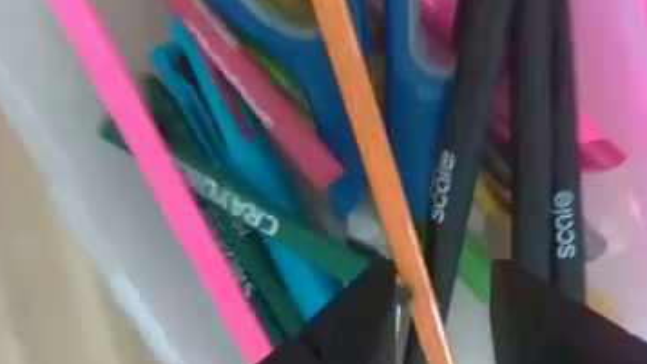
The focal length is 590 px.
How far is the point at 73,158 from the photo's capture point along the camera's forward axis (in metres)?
0.171

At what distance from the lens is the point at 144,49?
16.0 cm

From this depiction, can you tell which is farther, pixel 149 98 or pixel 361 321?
pixel 149 98

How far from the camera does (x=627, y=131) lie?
146mm

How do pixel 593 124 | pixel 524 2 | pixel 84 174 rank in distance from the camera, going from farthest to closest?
pixel 84 174
pixel 593 124
pixel 524 2

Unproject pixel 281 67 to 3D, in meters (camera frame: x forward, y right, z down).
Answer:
(0.143, -0.010, -0.027)

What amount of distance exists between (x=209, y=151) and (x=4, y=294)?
0.078 metres

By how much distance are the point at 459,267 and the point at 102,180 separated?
10.2 cm

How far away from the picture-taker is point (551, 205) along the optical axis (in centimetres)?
14.5

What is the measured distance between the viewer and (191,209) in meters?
0.147

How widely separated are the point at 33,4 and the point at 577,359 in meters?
0.159

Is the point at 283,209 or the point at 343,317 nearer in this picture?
the point at 343,317

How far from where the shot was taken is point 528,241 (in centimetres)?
14.7

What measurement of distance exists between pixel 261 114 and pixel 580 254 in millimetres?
91

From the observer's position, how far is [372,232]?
150 millimetres

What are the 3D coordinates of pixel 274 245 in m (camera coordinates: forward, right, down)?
(0.156, -0.012, 0.017)

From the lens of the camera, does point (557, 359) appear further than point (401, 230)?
No

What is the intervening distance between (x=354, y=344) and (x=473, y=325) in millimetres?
107

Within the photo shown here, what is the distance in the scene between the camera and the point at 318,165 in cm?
14.3

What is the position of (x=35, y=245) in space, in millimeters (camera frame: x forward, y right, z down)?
(176, -81, 18)

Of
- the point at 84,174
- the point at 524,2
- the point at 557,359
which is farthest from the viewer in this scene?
the point at 84,174

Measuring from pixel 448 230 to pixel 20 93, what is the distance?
0.120 metres

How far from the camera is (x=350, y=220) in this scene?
0.495 ft
